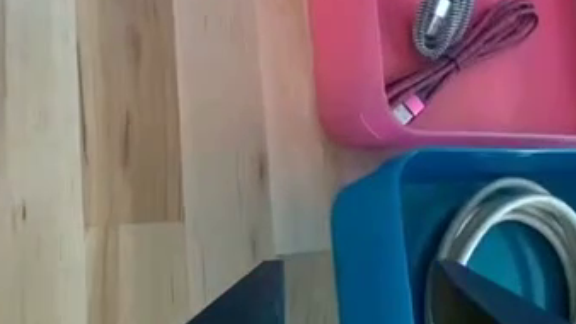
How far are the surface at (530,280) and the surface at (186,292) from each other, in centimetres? 22.3 cm.
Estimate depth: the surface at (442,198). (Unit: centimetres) 32.3 cm.
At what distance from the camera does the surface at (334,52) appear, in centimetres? 27.8 cm.
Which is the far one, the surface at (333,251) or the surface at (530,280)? The surface at (530,280).
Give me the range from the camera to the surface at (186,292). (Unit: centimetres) 25.1 cm.
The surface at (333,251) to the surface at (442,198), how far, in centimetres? 8.0 cm.
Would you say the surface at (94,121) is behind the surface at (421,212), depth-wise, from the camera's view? Nope.
